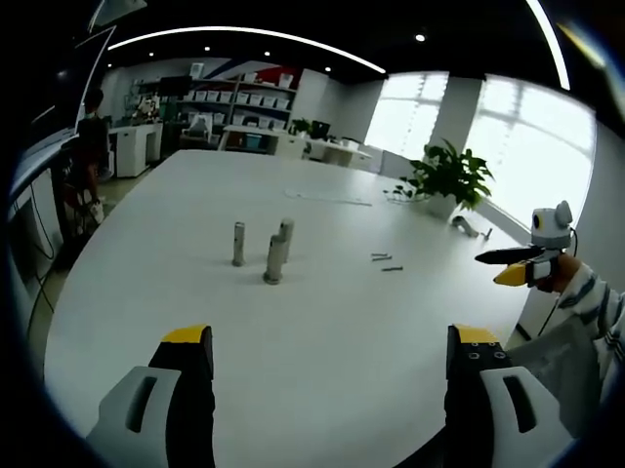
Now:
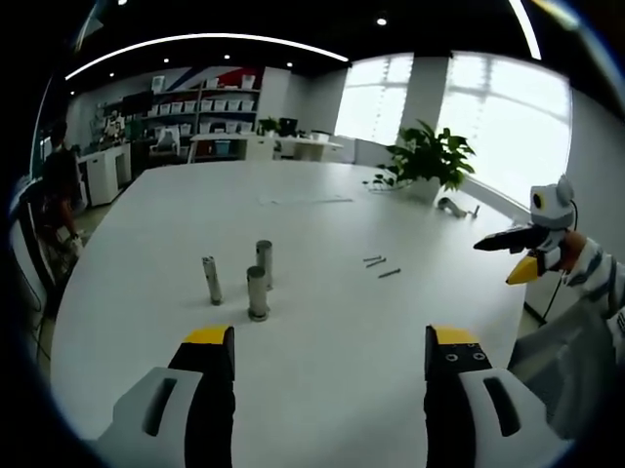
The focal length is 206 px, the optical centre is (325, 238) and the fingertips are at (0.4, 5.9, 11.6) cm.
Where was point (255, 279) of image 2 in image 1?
[278, 244]
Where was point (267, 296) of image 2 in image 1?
[282, 267]
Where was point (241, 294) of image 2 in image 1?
[259, 261]
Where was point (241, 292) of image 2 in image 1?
[260, 260]
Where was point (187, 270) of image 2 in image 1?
[212, 237]
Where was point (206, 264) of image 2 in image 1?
[237, 228]
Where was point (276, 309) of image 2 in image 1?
[289, 279]
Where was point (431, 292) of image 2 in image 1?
[432, 296]
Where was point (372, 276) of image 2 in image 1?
[376, 269]
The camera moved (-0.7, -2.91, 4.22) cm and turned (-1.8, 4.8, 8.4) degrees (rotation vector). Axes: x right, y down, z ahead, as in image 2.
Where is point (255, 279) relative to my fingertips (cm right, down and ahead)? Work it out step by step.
Same point in image 1: (278, 244)
Lens distortion: small
Corrected for the turn = (278, 244) rotated by (1.8, -4.8, -8.4) degrees = (261, 246)
Shift in y = 246 - 279 = -33 px
Pixels from centre = 246 - 238 = 8 px
Depth = (focal length · move down - pixels from centre · move ahead) / shift = (206 · (-2.91) - 8 · 4.22) / (-33) = (-599.46 - 33.76) / (-33) = -633.22 / (-33) = 19.2 cm
Right of the camera ≈ -6.9 cm
Down from the camera ≈ 4.1 cm
From the fingertips = (right, down, depth) - fingertips = (-6.9, 4.1, 19.2) - (0.4, 5.9, 11.6) = (-7.3, -1.8, 7.6) cm
If I closed now, would that point be between the fingertips? no
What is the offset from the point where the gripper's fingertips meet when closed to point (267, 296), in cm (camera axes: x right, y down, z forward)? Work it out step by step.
Same point in image 1: (282, 267)
Lens distortion: too large to triangulate
Depth by eye ≈ 24.8 cm
Right of the camera ≈ -7.4 cm
Down from the camera ≈ 7.5 cm
From the fingertips = (right, down, depth) - fingertips = (-7.4, 7.5, 24.8) - (0.4, 5.9, 11.6) = (-7.8, 1.6, 13.2) cm
If I closed now, would that point be between the fingertips? no
